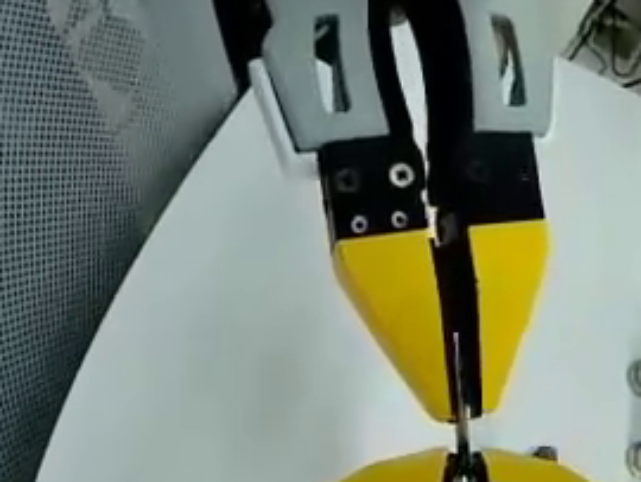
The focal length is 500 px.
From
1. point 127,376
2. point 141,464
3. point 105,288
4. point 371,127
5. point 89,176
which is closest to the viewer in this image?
point 371,127

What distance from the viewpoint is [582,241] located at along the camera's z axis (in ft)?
1.012

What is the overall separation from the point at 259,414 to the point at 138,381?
5.9cm

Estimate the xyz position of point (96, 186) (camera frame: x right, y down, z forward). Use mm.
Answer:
(-122, -28, 250)

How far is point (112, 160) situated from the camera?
257 millimetres

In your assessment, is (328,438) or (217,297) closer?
(328,438)

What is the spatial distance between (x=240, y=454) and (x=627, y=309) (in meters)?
0.251

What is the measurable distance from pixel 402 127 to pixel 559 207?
255 mm

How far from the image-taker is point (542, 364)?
25.0cm

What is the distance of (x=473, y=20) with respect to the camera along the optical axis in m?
0.115

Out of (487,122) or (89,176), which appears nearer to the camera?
(487,122)

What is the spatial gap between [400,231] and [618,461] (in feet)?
0.717

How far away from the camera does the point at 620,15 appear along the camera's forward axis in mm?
1921

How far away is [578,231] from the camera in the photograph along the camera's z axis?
1.025ft

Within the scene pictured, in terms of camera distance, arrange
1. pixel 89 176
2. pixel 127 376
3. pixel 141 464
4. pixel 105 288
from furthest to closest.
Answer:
pixel 105 288
pixel 89 176
pixel 127 376
pixel 141 464

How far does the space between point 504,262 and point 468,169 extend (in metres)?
0.023

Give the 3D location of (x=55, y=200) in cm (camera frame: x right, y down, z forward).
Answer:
(-13.5, -1.9, 22.7)

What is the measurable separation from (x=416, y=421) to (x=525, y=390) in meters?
0.064

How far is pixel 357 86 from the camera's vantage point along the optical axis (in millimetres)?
111

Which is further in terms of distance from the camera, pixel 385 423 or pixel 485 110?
pixel 385 423

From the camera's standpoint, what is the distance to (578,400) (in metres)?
0.240

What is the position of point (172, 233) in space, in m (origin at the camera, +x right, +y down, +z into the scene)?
(-0.081, -0.003, 0.265)

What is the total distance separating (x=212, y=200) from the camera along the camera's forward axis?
0.281 meters
